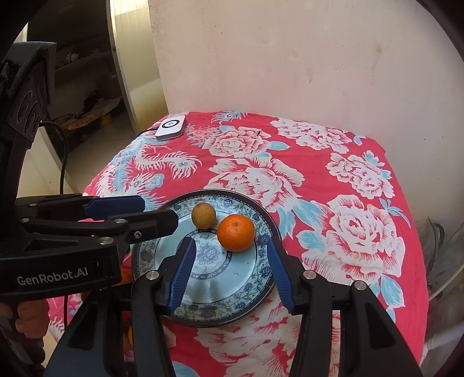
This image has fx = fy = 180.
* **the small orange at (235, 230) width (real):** 34 mm
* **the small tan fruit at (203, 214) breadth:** 25 mm
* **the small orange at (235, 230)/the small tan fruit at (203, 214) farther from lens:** the small tan fruit
